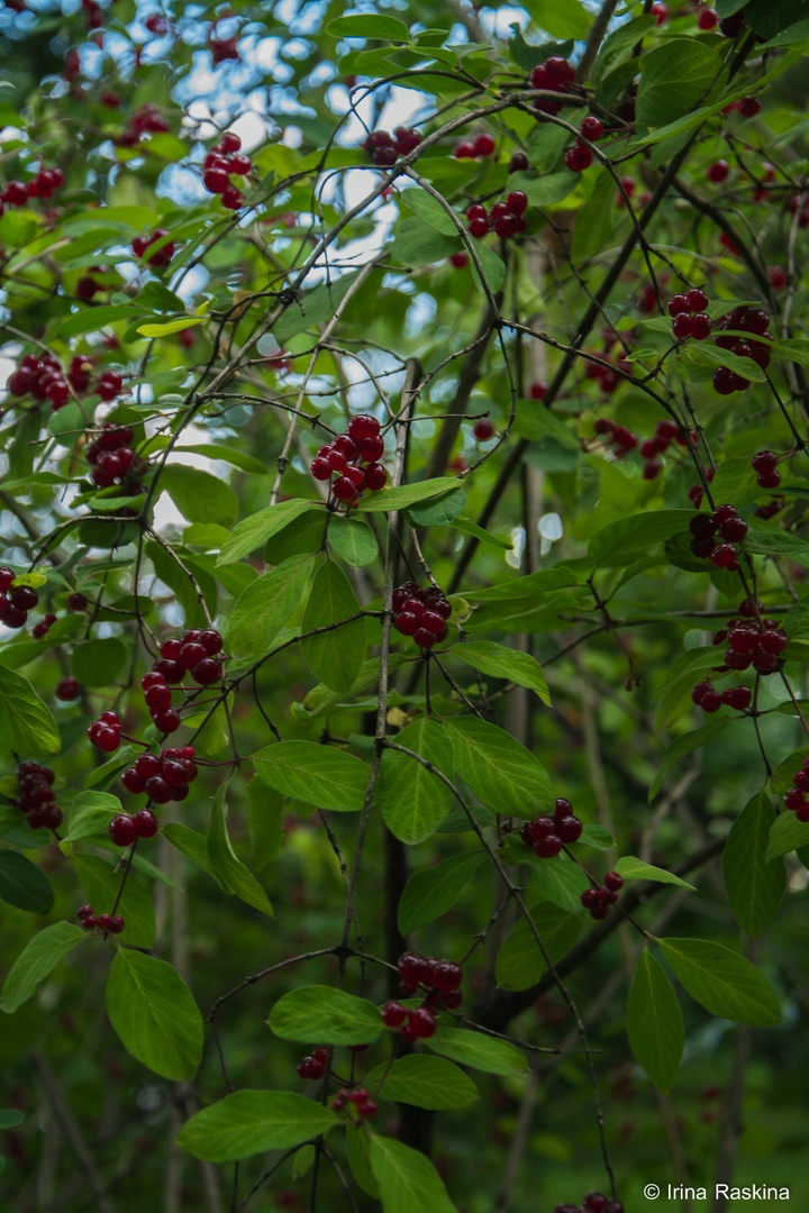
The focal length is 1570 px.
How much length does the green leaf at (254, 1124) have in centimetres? 5.0
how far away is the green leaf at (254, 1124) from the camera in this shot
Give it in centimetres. 50.0
